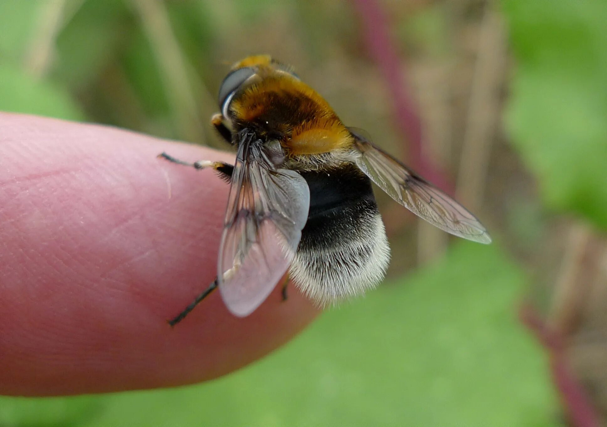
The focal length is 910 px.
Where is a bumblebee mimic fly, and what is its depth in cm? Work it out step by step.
Location: (306, 194)
Endpoints: (221, 87), (381, 279)
Apparent size = √((381 − 221)² + (279 − 87)²) = 250 px
True size ≈ 1.4 cm
Depth = focal length × true size / apparent size = 910 × 1.4 / 250 = 5.1 cm
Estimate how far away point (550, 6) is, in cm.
7.1
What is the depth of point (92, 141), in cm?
5.2
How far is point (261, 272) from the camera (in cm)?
4.5
